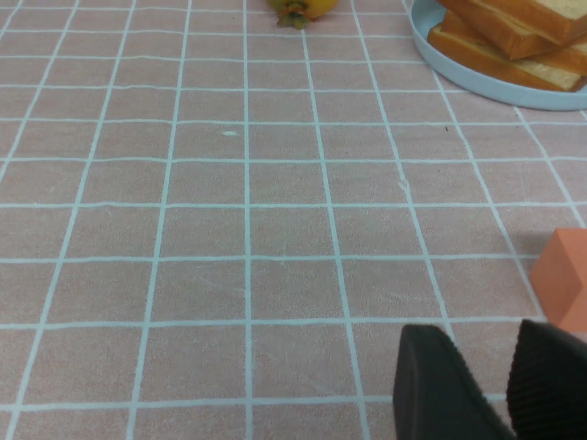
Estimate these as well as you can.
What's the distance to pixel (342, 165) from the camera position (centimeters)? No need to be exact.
35 centimeters
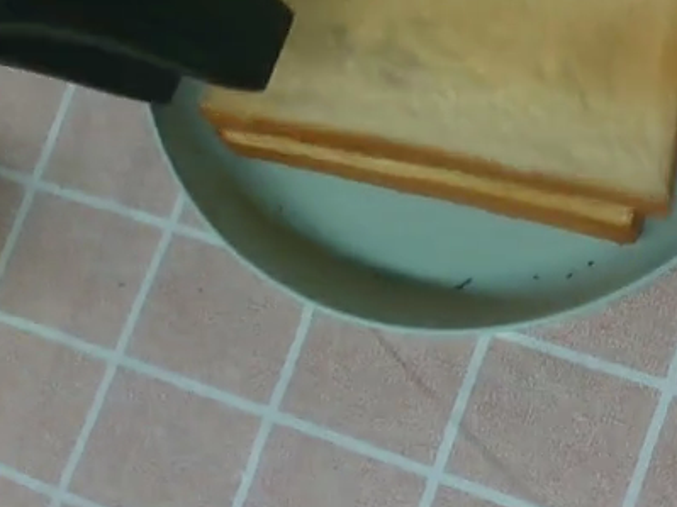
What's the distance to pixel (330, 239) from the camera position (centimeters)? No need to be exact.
41 centimeters
